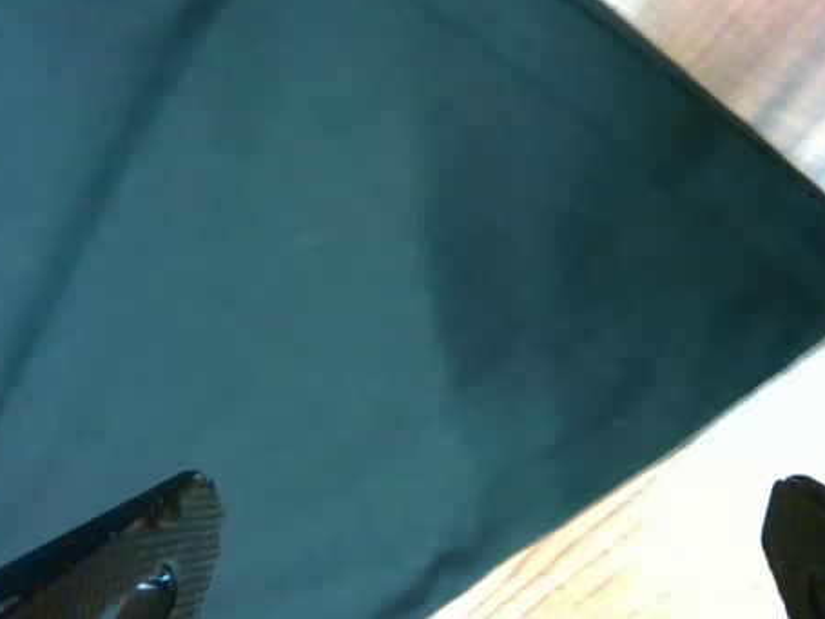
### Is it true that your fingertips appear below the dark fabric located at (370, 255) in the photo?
Yes.

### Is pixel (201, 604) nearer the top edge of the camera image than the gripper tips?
No.

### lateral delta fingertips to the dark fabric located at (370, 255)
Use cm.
About 3.5 centimeters left.

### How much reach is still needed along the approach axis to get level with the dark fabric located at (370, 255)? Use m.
0.087 meters ahead.

